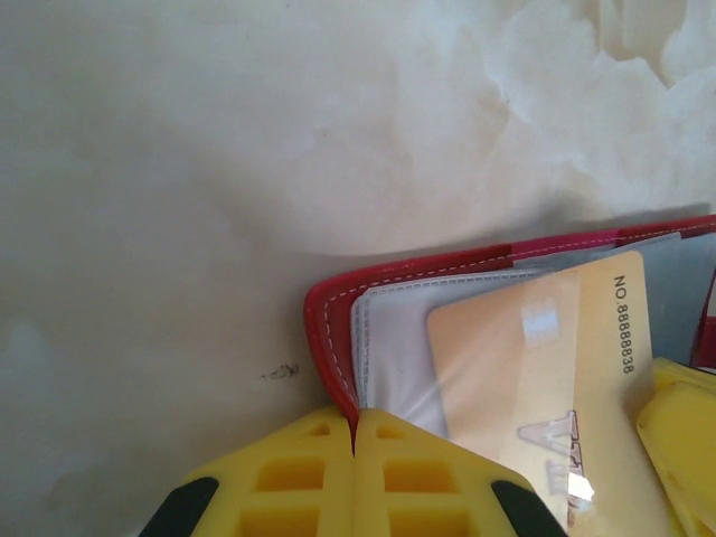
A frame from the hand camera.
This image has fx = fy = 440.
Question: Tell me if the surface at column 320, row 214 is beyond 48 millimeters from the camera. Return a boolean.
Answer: True

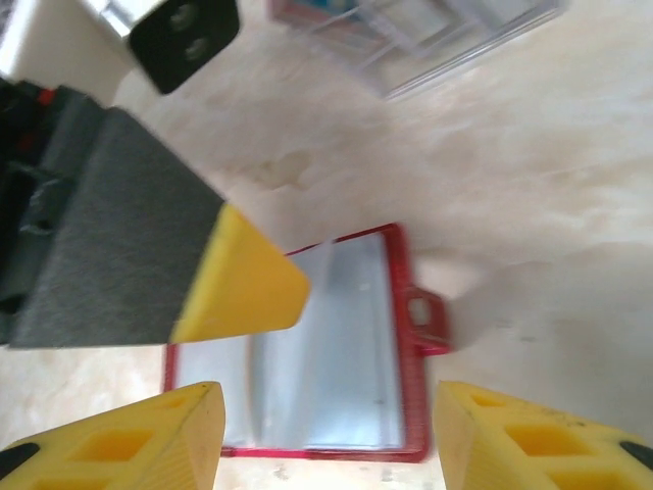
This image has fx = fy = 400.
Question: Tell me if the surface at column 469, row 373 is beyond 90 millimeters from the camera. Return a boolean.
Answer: True

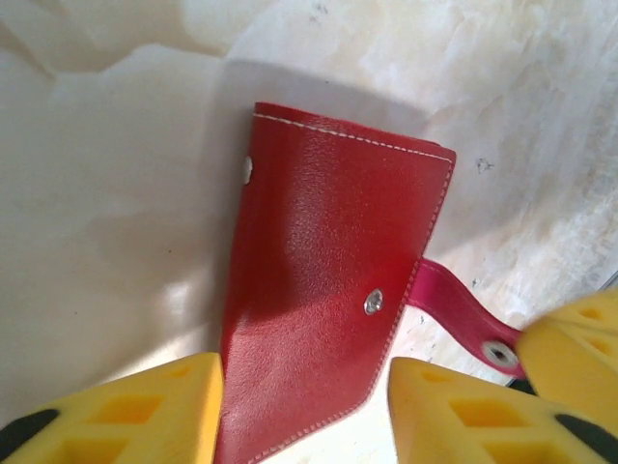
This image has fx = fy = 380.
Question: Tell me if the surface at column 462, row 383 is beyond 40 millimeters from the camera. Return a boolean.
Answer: True

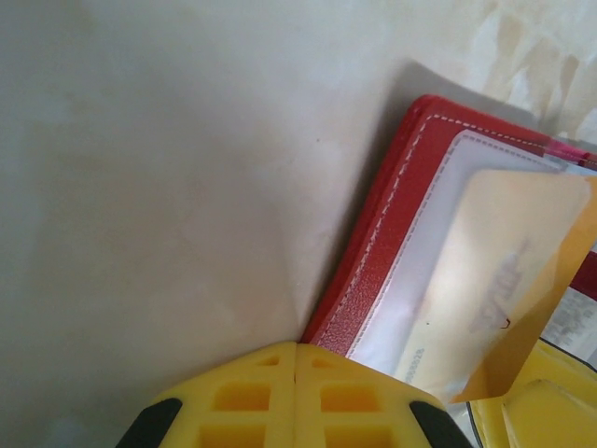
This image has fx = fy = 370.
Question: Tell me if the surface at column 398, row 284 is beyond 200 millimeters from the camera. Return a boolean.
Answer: False

